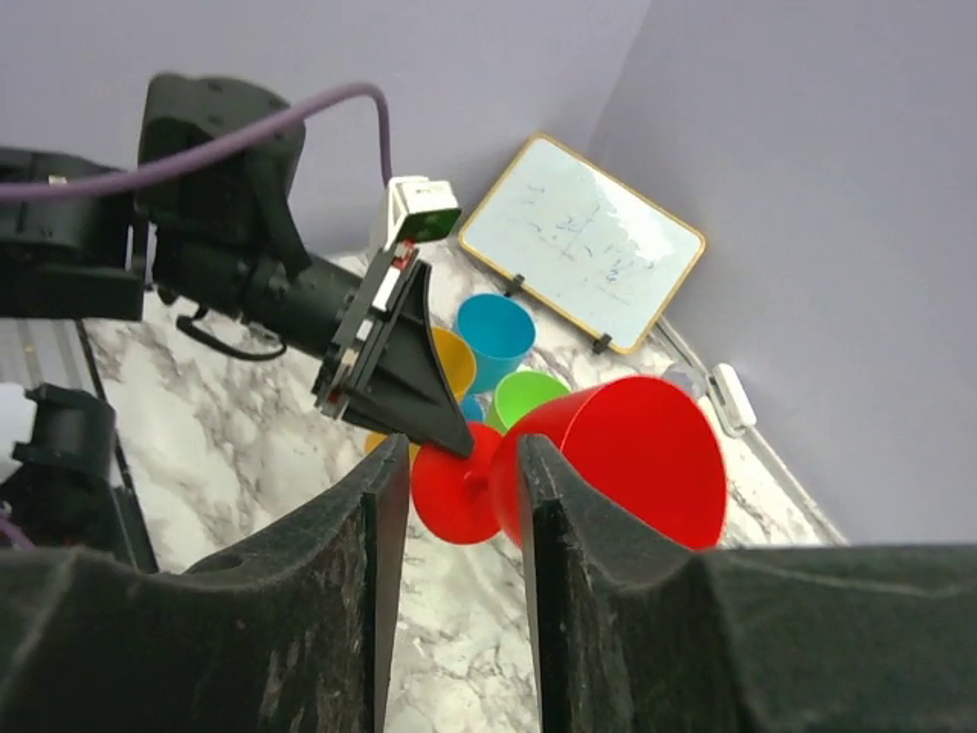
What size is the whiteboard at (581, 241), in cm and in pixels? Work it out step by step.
Actual size ≈ 29.9 cm
Endpoints: (495, 184), (669, 300)
Size in pixels = √((669 − 495)² + (300 − 184)²) = 209 px
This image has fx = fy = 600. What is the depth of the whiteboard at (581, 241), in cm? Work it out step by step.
Distance from the camera = focal length × actual size ÷ size in pixels = 600 × 29.9 ÷ 209 = 85.8 cm
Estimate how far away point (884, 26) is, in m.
0.607
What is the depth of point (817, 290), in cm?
73.9
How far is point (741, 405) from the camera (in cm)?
82.0
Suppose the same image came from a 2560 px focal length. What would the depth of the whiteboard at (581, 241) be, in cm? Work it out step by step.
Distance from the camera = focal length × actual size ÷ size in pixels = 2560 × 29.9 ÷ 209 = 366.2 cm
